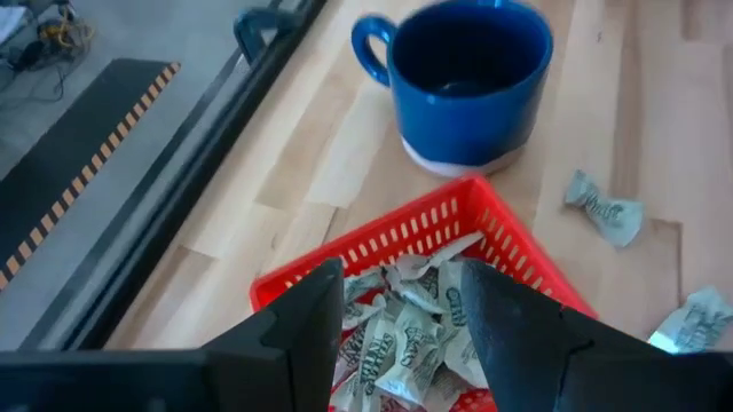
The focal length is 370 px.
(1) sideways + vertical offset from gripper axis to the dark blue mug
1. 2.6 in to the right and 2.9 in down
2. 2.6 in to the right and 2.9 in up
3. 2.6 in to the left and 2.9 in up
4. 2.6 in to the left and 2.9 in down
Solution: 2
(2) Which side would I find the red basket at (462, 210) on relative to my fingers, left or right?
1. right
2. left
Solution: 1
(3) If the gripper moves 6.9 in in the direction it points, is it still short of the red basket, or not?
1. Yes
2. No
Solution: 2
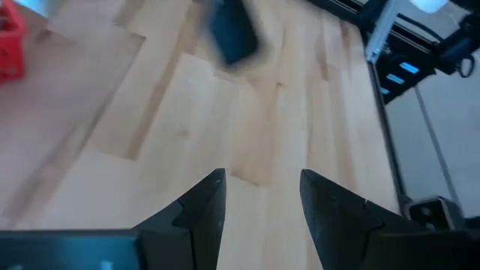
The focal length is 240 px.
(4) sideways + vertical offset from gripper axis to the red basket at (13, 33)
1. 6.8 in to the right and 2.6 in down
2. 6.8 in to the left and 2.6 in down
3. 6.8 in to the left and 2.6 in up
4. 6.8 in to the right and 2.6 in up
Solution: 3
(5) If the gripper moves 5 in in the direction it points, is it still short of the red basket, or not?
1. No
2. Yes
Solution: 1
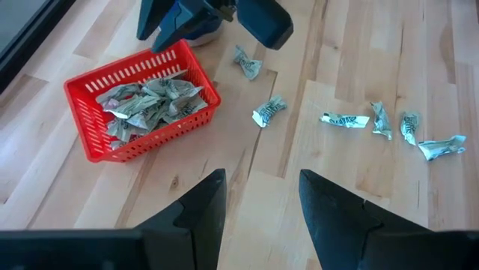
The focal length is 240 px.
(6) sideways + vertical offset from gripper axis to the red basket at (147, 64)
1. 5.2 in to the left and 1.4 in down
2. 5.2 in to the left and 1.4 in up
3. 5.2 in to the right and 1.4 in up
4. 5.2 in to the right and 1.4 in down
Solution: 2
(7) If the gripper moves 4 in in the direction it points, is it still short of the red basket, or not?
1. No
2. Yes
Solution: 2
